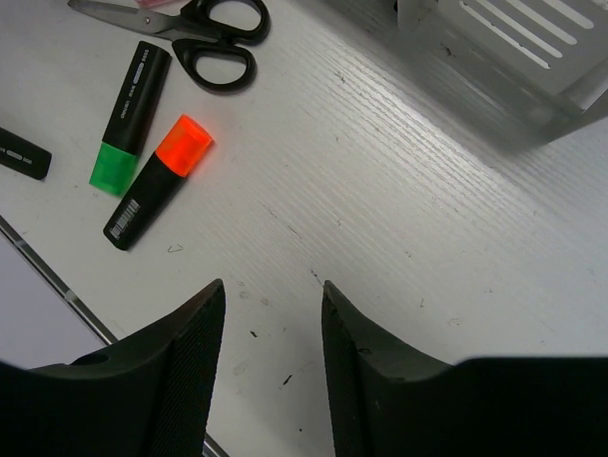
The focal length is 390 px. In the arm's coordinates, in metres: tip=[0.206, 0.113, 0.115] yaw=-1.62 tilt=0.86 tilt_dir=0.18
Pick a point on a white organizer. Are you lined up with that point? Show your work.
White organizer: pixel (528, 60)
Going straight down, the gripper lands at: (322, 262)
Gap right in the picture ≈ 0.103 m
Gap up in the picture ≈ 0.100 m
Picture right, in the arm's axes = (cos(yaw), sin(yaw)) = (cos(-1.62), sin(-1.62)) = (-0.049, -0.999)
Picture up, in the arm's axes = (-sin(yaw), cos(yaw)) = (0.999, -0.049)
Move = gap right × picture right + gap up × picture up = 0.103 × (-0.049, -0.999) + 0.100 × (0.999, -0.049) = (0.095, -0.108) m
New position = tip + move = (0.206, 0.113) + (0.095, -0.108) = (0.301, 0.005) m
Length of the move = √(0.095² + (-0.108)²) = 0.144 m
Lined up (within 0.02 m)? 0.144 ≥ 0.02, so no
